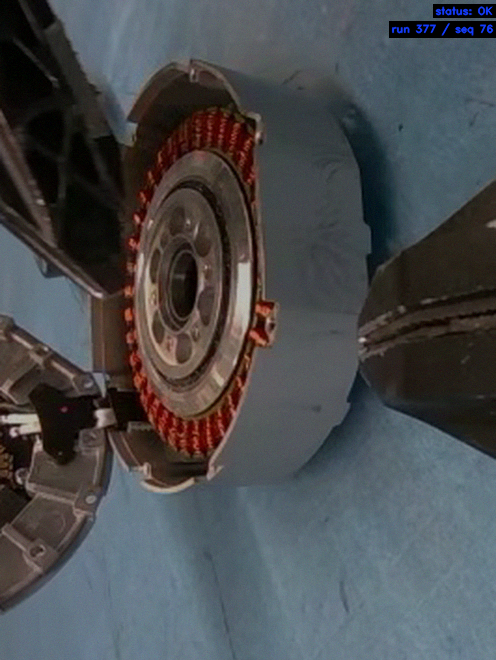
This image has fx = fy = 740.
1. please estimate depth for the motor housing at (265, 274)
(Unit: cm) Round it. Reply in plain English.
The camera is 13 cm from the motor housing at (265, 274).
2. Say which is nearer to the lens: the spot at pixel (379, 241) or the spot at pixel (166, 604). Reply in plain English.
The spot at pixel (379, 241) is nearer.
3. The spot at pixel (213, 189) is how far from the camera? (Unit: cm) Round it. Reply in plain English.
Estimated at 16 cm.
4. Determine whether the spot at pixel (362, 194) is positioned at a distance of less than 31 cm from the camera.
yes
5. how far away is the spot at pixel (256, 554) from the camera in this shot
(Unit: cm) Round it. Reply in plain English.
The spot at pixel (256, 554) sits about 19 cm away.
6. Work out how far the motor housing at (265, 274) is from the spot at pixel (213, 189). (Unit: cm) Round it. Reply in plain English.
About 4 cm apart.
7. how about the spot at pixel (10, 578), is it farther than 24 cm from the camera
no
